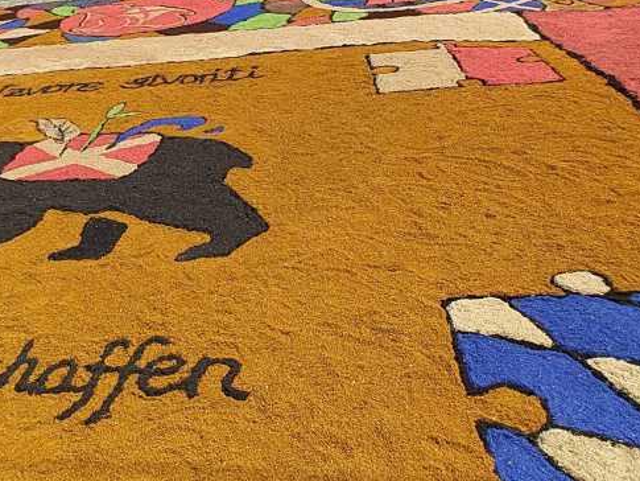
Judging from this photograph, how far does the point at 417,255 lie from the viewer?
4237 mm

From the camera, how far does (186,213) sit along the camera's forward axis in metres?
4.94

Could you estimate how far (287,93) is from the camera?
6969 millimetres

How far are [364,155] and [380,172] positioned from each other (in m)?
0.33

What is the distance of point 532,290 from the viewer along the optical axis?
384 cm

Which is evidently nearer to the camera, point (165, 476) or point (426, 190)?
point (165, 476)

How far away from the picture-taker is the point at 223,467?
2.91m

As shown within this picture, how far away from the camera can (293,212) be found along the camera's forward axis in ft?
15.9

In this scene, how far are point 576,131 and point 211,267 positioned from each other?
9.87ft

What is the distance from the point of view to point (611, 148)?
5.32 m

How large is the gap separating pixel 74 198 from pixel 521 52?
4646mm

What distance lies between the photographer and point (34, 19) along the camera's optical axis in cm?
1113

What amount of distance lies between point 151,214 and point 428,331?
87.5 inches

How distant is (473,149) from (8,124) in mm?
4274

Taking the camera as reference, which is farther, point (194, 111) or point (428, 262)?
point (194, 111)

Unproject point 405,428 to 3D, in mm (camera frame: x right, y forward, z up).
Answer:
(345, 3043, -771)

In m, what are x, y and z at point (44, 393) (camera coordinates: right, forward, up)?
(-1.29, 3.37, -0.71)

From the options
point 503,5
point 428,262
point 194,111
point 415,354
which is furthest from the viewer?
point 503,5

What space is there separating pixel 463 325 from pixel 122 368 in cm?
166

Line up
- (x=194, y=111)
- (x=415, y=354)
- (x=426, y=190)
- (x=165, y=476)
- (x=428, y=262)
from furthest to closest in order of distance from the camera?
(x=194, y=111)
(x=426, y=190)
(x=428, y=262)
(x=415, y=354)
(x=165, y=476)

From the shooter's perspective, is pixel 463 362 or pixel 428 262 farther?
pixel 428 262

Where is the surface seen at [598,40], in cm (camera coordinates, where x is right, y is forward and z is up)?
(276, 762, 199)

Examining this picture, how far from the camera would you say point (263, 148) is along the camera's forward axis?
5.81 m
